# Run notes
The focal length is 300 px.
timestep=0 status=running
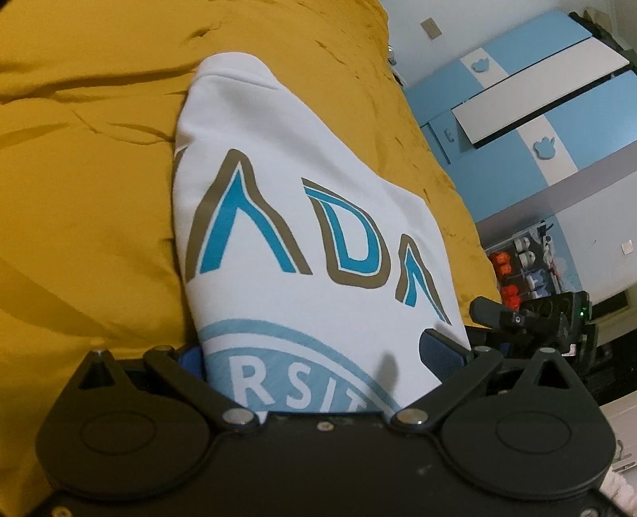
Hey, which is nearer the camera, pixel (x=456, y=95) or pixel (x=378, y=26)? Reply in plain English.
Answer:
Pixel (x=378, y=26), by the look of it.
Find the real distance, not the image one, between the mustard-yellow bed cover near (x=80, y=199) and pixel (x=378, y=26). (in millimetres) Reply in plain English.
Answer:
Just about 1407 millimeters.
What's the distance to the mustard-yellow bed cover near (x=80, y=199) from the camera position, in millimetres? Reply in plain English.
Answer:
It's 95 millimeters away.
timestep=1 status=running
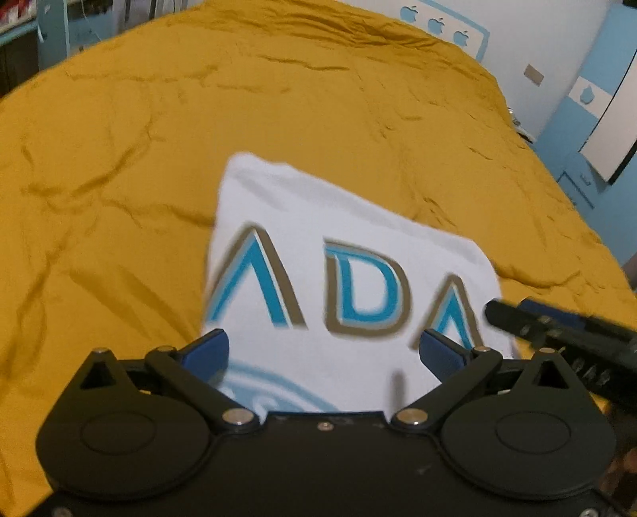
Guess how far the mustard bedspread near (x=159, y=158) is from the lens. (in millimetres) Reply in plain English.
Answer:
Its depth is about 281 millimeters.
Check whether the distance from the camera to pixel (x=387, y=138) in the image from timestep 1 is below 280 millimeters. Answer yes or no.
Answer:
No
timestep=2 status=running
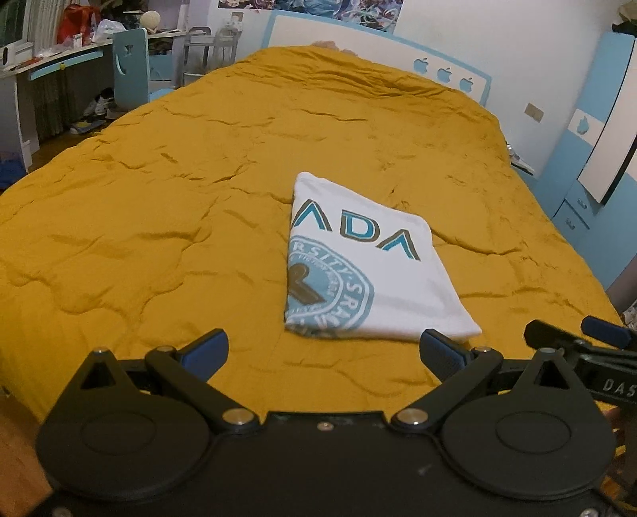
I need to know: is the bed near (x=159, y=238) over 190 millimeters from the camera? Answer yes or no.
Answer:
Yes
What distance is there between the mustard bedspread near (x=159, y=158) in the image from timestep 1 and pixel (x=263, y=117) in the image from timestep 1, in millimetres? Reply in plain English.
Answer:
That's roughly 176 millimeters.
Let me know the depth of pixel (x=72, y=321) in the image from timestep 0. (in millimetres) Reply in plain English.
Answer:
Estimated at 79 millimeters.
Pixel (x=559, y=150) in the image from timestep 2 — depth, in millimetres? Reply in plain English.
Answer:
It's 1618 millimeters away.
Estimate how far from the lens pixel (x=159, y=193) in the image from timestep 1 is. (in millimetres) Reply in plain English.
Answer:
Estimated at 250 millimeters.
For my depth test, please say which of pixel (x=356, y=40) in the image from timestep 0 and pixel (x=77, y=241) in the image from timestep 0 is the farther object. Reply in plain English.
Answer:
It would be pixel (x=356, y=40) in the image from timestep 0.
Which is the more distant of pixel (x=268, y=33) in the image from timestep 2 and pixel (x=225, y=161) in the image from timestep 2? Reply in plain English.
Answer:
Pixel (x=268, y=33) in the image from timestep 2 sits farther back.
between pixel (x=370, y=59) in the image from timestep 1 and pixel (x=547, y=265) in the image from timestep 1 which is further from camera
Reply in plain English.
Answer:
Pixel (x=370, y=59) in the image from timestep 1 lies farther out.
